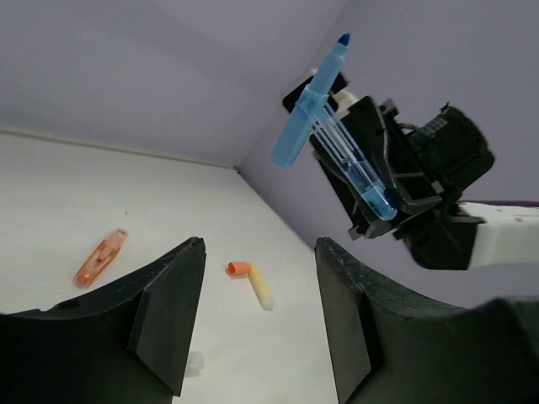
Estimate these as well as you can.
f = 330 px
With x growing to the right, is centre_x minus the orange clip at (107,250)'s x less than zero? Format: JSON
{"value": "no"}

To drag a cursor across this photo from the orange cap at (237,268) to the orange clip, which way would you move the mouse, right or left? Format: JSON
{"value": "left"}

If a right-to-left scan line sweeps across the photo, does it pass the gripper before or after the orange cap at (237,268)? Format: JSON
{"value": "before"}

